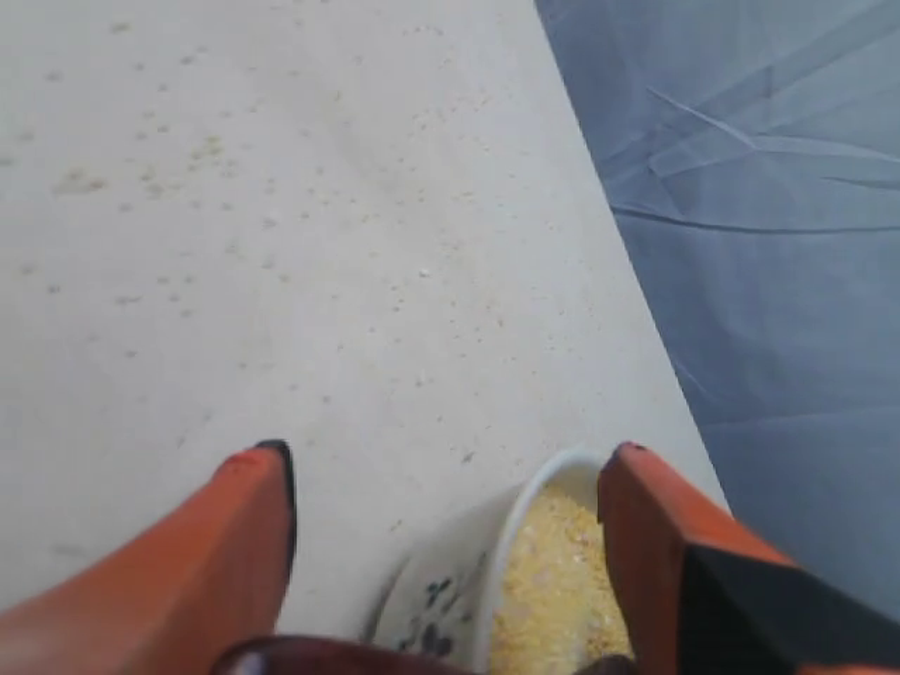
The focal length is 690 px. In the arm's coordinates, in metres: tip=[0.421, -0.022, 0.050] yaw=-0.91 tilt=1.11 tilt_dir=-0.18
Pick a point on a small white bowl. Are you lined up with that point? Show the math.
Small white bowl: pixel (442, 603)
Spot straight below the gripper: (213, 493)
Error right in the image ~ 0.034 m
Error up in the image ~ -0.023 m
Image right, in the arm's axes = (cos(yaw), sin(yaw)) = (cos(-0.91), sin(-0.91)) = (0.614, -0.790)
Image up, in the arm's axes = (-sin(yaw), cos(yaw)) = (0.790, 0.614)
Move = error right * image right + error up * image up = 0.034 * (0.614, -0.790) + (-0.023) * (0.790, 0.614) = (0.003, -0.041) m
Goal = tip + move = (0.421, -0.022) + (0.003, -0.041) = (0.424, -0.063) m
Length of the move = sqrt(0.003**2 + (-0.041)**2) = 0.041 m
Lined up (within 0.02 m)? 0.041 >= 0.02, so no
